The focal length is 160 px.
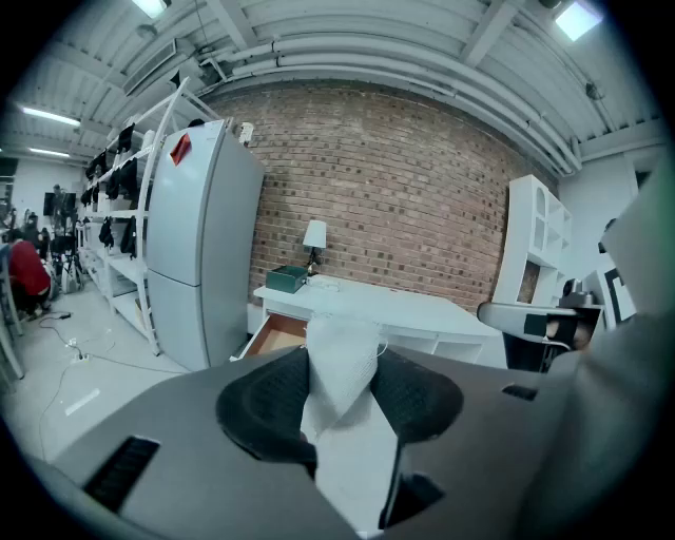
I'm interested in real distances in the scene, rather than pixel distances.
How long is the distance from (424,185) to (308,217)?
96.7 cm

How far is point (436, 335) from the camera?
666 mm

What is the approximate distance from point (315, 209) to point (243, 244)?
600mm

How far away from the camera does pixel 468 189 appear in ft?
3.551

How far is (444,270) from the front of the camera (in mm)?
1199

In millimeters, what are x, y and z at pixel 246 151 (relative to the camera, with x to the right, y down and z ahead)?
(-570, -732, 784)

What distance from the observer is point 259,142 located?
1.096 metres

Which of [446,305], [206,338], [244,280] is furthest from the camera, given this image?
[244,280]

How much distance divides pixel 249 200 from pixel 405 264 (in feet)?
4.136

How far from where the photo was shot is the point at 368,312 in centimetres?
66.8

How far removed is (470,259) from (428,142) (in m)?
1.087

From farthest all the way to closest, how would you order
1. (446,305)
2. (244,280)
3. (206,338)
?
1. (244,280)
2. (446,305)
3. (206,338)

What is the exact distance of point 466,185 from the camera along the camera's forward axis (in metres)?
1.078

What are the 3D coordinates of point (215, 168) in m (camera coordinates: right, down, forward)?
(-0.611, -0.503, 0.606)

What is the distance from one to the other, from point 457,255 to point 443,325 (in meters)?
0.819

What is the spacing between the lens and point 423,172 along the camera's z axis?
1.088 metres

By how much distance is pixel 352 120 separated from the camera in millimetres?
1045

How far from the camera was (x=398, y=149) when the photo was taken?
106.9 centimetres

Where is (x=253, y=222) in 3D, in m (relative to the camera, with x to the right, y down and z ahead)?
(-0.645, -0.356, 1.121)

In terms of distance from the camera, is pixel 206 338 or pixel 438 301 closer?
pixel 206 338

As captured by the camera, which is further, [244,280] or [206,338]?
[244,280]

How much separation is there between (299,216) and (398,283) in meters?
0.943
